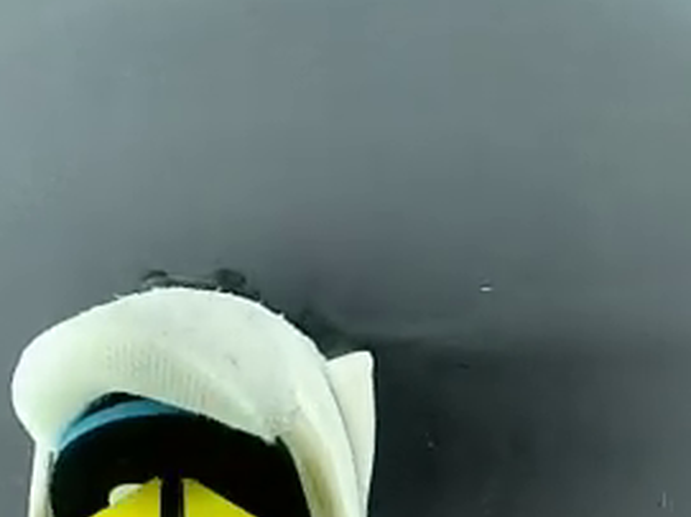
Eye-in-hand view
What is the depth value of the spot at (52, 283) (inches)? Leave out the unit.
7.7
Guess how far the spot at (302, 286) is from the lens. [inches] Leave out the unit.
7.7
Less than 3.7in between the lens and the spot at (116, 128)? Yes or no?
No
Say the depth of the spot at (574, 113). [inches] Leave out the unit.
8.4
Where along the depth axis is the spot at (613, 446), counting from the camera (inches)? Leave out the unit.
7.3
